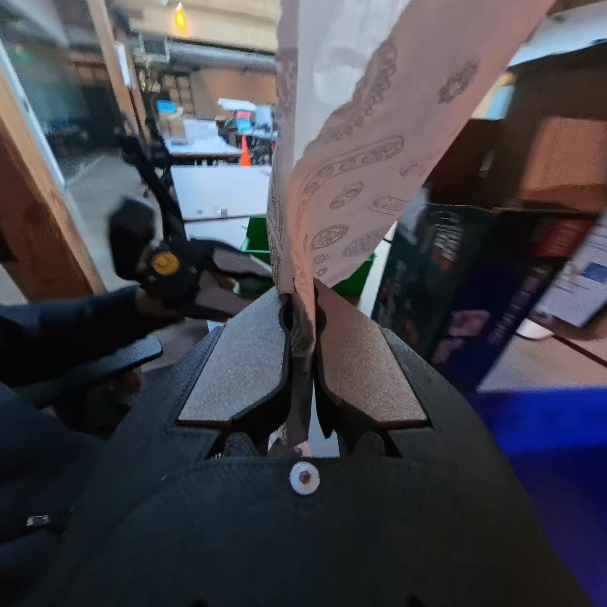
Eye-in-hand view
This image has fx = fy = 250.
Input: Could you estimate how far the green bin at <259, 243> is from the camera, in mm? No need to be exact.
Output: 671 mm
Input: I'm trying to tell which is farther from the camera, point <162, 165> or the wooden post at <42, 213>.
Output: point <162, 165>
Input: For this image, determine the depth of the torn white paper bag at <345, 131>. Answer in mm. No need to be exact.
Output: 69 mm
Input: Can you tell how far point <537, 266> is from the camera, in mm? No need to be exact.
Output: 206 mm
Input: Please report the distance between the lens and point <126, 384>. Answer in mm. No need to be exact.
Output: 1168 mm
